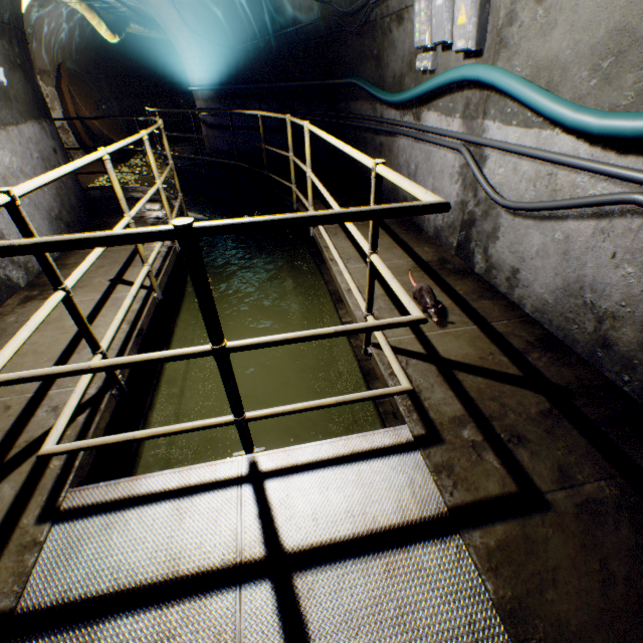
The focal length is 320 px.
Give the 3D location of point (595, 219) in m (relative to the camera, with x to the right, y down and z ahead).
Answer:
(1.71, -0.64, 2.01)

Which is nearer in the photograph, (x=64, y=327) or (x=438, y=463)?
(x=438, y=463)

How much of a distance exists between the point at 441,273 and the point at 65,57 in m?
14.9

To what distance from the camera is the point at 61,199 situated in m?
4.26

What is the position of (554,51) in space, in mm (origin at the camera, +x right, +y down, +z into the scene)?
(1503, -1744, 2078)

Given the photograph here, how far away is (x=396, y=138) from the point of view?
452 cm

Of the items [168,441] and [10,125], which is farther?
[10,125]

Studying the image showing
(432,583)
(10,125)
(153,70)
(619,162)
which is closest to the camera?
(432,583)

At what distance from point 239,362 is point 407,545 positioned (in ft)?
9.08

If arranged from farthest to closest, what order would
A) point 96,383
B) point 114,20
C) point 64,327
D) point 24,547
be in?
1. point 114,20
2. point 64,327
3. point 96,383
4. point 24,547

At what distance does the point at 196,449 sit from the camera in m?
2.86

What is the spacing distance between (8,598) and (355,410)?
7.66 feet

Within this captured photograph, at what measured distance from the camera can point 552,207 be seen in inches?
85.4

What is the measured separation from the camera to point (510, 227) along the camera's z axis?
2.71m

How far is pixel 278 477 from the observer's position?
163 centimetres

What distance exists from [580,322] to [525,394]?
72cm

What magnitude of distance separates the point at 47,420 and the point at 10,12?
188 inches

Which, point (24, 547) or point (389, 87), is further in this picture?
point (389, 87)

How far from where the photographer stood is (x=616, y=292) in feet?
6.40

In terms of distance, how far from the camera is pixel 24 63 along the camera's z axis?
3869 millimetres

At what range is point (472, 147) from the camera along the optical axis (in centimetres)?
303

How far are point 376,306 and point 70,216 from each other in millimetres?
4428

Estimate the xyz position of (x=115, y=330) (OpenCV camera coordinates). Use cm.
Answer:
(-144, 6, 224)
